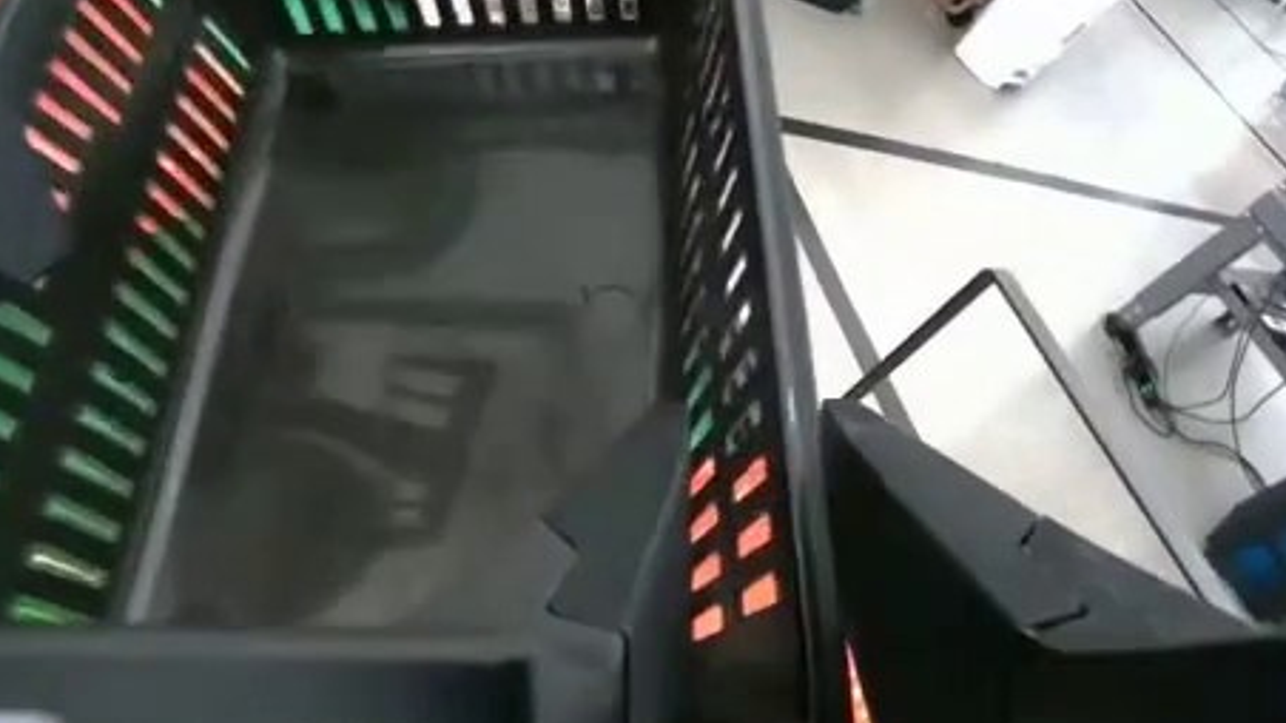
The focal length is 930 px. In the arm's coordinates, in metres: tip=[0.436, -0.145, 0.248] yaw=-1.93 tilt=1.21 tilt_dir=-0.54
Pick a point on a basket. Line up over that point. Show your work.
Basket: at (382, 35)
Going straight down, the gripper lands at: (753, 437)
Offset right in the picture ≈ -0.063 m
Offset up in the picture ≈ 0.162 m
Picture right, in the arm's axes = (cos(yaw), sin(yaw)) = (cos(-1.93), sin(-1.93)) = (-0.352, -0.936)
Picture up, in the arm's axes = (-sin(yaw), cos(yaw)) = (0.936, -0.352)
Move = offset right · picture right + offset up · picture up = -0.063 · (-0.352, -0.936) + 0.162 · (0.936, -0.352) = (0.174, 0.002) m
Target = tip + move = (0.436, -0.145) + (0.174, 0.002) = (0.610, -0.143) m
Length of the move = √(0.174² + 0.002²) = 0.174 m
Lined up before the move (within 0.02 m)? 0.174 ≥ 0.02, so no
